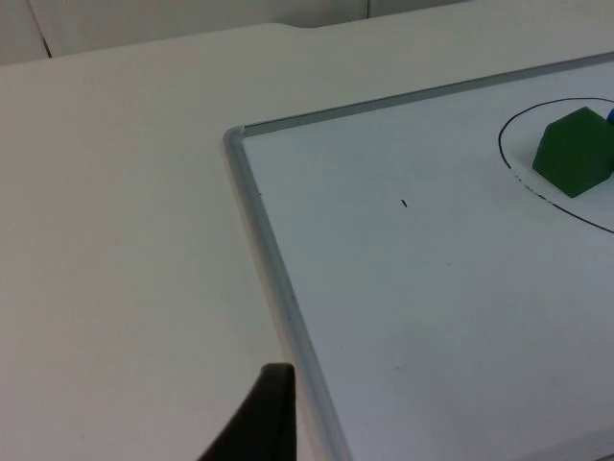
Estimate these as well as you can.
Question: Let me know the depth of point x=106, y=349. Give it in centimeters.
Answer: 43.6 centimeters.

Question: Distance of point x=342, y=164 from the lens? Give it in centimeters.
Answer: 56.5 centimeters.

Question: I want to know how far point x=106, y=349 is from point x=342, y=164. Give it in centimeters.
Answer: 27.0 centimeters.

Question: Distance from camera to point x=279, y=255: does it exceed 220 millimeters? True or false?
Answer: True.

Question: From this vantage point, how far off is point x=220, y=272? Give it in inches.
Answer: 19.0 inches.

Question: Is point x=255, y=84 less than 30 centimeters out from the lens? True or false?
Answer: False.

